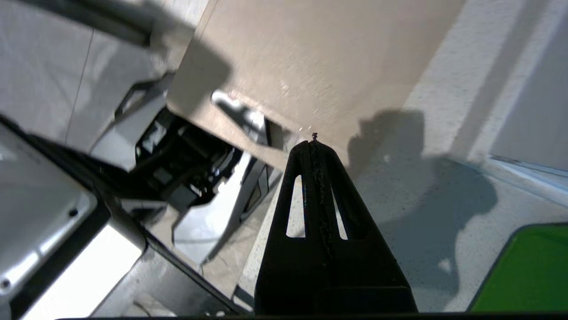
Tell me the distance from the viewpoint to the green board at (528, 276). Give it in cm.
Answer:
It's roughly 34.9 centimetres from the lens.
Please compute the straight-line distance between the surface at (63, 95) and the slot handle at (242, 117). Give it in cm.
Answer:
roughly 147.3 centimetres
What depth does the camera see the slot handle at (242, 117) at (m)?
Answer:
About 0.347 metres from the camera.
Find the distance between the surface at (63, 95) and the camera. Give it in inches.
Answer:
It's roughly 53.9 inches from the lens.
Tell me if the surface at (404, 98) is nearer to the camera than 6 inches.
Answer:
Nope.
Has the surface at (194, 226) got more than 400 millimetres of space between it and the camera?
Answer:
Yep.
